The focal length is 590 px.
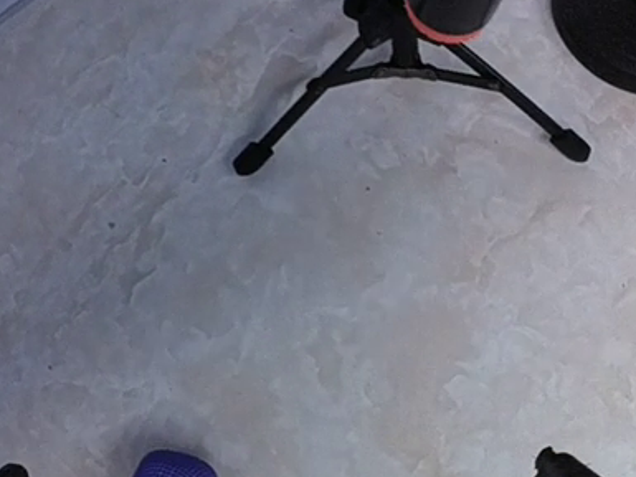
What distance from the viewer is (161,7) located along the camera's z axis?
368mm

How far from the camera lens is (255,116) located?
0.335 m

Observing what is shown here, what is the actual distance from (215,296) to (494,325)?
0.148 m

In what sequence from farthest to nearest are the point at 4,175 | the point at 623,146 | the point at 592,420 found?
the point at 4,175, the point at 623,146, the point at 592,420

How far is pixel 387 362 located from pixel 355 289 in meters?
0.041

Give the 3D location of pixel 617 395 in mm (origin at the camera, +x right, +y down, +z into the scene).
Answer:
(153, 81, 265)

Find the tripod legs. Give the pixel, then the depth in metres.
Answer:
[298,114], 0.297 metres

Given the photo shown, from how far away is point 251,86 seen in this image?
0.340 metres

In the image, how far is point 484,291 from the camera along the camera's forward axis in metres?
0.290

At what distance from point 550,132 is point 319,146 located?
127mm

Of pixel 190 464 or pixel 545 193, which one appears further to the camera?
pixel 545 193

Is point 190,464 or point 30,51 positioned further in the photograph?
point 30,51

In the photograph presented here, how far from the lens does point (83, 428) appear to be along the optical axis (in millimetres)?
307

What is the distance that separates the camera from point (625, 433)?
0.260 m

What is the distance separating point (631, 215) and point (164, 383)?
269 mm

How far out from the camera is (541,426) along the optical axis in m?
0.269

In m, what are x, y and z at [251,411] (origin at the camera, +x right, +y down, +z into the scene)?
(-0.034, 0.091, 0.295)

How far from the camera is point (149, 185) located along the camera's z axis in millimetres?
335
